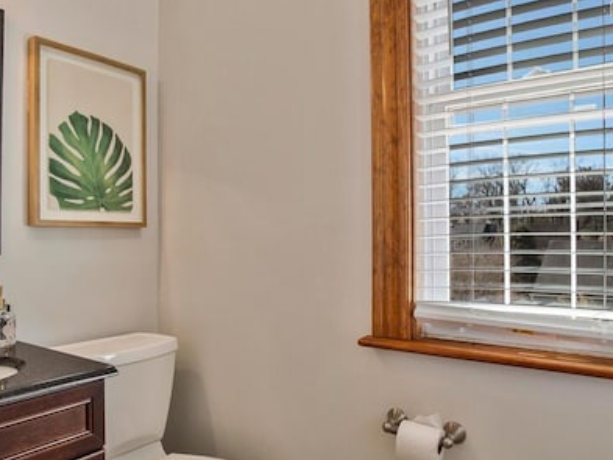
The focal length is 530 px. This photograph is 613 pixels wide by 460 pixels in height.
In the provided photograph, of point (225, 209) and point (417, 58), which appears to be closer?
point (417, 58)

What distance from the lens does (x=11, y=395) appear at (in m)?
1.07

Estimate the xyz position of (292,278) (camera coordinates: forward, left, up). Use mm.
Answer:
(1761, 49, -159)

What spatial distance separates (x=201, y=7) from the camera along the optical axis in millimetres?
1971

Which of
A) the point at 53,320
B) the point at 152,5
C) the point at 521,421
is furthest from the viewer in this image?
the point at 152,5

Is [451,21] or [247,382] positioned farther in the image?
[247,382]

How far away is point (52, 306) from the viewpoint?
172 centimetres

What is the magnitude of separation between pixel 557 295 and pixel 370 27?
2.97 ft

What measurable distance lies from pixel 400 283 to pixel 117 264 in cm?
104

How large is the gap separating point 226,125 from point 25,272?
0.83 meters

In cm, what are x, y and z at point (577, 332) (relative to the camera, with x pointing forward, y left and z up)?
(135, -65, -25)

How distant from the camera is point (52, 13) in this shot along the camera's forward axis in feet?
5.63

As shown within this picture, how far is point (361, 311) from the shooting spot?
1.64 metres

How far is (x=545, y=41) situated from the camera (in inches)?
55.5

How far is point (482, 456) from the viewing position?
1.44 meters

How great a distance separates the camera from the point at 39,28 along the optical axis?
1.68 m

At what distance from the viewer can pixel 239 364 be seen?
188cm

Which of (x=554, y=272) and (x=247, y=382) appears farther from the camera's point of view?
(x=247, y=382)

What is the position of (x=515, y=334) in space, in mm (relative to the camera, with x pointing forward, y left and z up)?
(1440, -540, -271)

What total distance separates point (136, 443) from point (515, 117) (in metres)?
1.50

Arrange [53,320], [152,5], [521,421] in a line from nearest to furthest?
1. [521,421]
2. [53,320]
3. [152,5]

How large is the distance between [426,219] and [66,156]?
1184 millimetres

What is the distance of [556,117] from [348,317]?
0.79m
